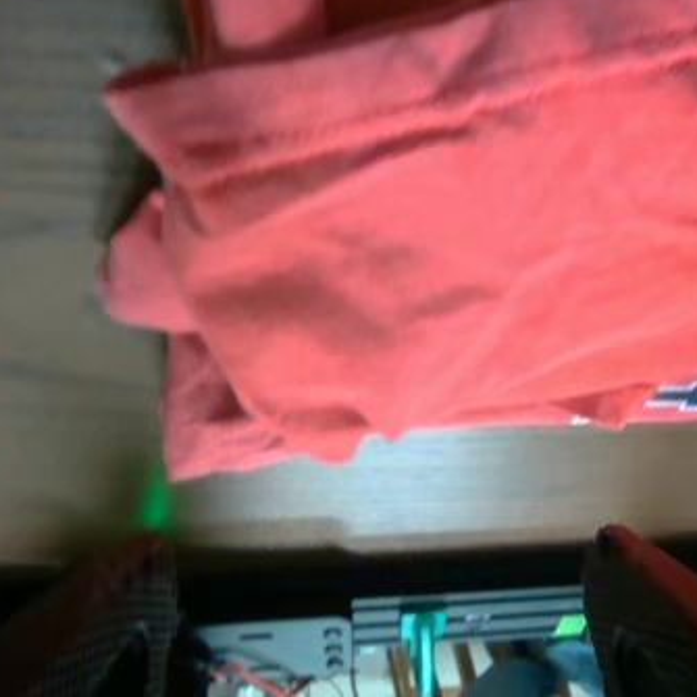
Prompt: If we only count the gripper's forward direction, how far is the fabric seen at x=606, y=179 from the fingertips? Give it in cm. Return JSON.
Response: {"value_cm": 7.9}

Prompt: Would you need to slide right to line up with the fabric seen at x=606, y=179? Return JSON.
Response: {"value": true}

